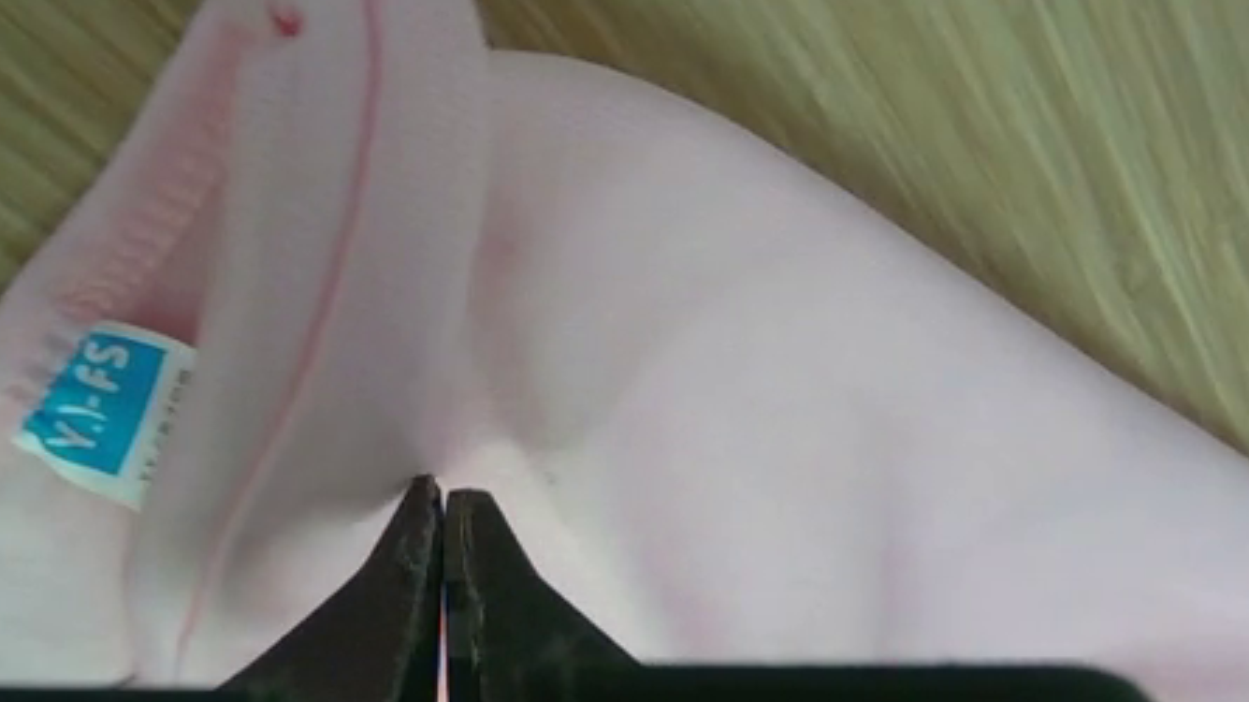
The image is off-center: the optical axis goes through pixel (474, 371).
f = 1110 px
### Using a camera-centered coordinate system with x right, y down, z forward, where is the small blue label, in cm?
(-5.1, 0.6, 14.7)

